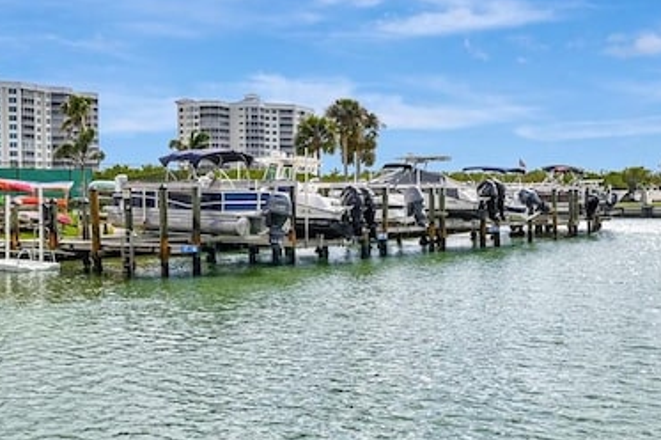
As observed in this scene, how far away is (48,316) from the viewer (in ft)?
80.4

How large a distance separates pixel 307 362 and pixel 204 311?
7.97 m

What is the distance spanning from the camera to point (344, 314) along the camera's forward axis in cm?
2472

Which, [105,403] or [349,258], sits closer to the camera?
[105,403]

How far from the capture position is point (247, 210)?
37296mm

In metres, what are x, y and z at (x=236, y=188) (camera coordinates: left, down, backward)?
(3.80, -1.26, -37.23)

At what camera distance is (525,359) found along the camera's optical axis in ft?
59.9

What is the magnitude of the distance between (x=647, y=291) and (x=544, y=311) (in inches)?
241

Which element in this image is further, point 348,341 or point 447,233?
point 447,233

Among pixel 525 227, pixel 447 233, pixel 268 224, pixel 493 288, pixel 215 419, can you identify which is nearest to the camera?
pixel 215 419

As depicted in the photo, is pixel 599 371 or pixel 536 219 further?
pixel 536 219

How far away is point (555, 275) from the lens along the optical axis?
116ft

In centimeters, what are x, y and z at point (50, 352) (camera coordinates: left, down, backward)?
(585, 276, -1936)

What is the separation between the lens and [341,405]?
1473cm

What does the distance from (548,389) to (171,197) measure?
25227 millimetres

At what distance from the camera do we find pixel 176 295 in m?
29.2

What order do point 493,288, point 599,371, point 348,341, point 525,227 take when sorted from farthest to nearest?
point 525,227 > point 493,288 > point 348,341 > point 599,371

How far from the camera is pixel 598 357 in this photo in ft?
59.5

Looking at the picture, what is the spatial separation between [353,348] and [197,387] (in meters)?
4.54

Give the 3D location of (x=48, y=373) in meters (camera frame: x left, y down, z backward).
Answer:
(5.23, 2.85, -17.22)

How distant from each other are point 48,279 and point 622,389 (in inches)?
936

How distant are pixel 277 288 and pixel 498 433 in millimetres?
18560

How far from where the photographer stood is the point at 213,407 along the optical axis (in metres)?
14.7
